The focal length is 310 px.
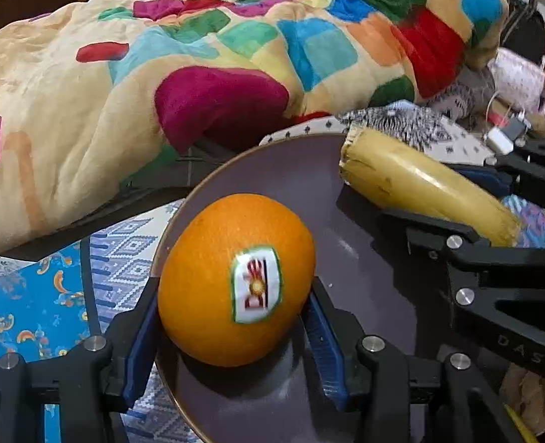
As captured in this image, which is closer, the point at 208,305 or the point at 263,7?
the point at 208,305

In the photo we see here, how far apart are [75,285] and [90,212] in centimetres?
17.8

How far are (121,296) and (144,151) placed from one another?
0.191 m

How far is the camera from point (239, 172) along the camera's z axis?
176 mm

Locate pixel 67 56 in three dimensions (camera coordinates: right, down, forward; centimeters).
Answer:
(-30.1, -24.8, 33.7)

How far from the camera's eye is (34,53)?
0.384 meters

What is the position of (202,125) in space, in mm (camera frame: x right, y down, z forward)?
(-70, -98, 298)

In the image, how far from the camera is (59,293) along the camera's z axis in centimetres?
14.5

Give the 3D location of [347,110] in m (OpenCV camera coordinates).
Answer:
(0.107, -0.152, 0.401)

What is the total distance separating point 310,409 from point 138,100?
0.996ft

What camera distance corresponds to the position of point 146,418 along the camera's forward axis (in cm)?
11.3

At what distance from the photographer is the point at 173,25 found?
45.5cm

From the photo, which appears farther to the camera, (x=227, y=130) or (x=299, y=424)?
(x=227, y=130)

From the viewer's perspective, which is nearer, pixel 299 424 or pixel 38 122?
pixel 299 424

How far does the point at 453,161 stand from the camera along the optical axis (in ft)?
0.655

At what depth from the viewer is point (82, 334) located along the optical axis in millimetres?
134

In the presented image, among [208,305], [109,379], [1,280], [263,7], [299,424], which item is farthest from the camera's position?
[263,7]

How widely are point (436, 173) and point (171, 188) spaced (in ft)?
0.943

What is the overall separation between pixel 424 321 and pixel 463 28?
1.686 ft

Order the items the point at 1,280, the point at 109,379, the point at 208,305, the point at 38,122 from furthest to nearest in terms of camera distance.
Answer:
the point at 38,122
the point at 1,280
the point at 208,305
the point at 109,379

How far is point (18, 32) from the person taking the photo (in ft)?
1.381

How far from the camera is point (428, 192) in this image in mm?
132

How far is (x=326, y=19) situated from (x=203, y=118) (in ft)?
1.057
